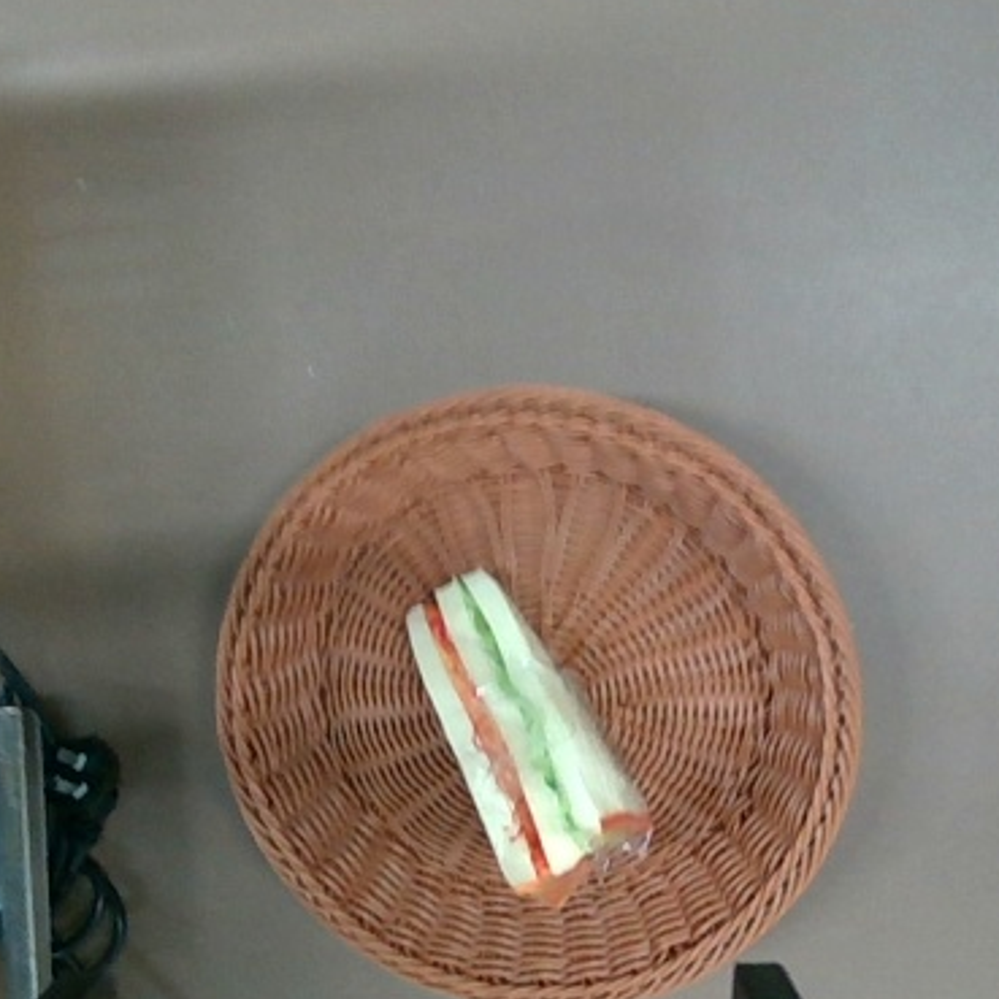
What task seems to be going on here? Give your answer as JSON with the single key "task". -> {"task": "moving food into or out of a woven container"}
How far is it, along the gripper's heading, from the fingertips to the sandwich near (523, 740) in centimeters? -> 26.8
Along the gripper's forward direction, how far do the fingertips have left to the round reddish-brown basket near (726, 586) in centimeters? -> 33.4
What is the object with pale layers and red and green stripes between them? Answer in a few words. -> A sandwich
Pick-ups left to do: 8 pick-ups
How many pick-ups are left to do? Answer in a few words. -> 8 pick-ups
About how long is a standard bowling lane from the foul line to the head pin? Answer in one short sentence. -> It is about 18.3 metres, or 60 feet, long.
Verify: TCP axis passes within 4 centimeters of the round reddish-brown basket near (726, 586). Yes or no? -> No.
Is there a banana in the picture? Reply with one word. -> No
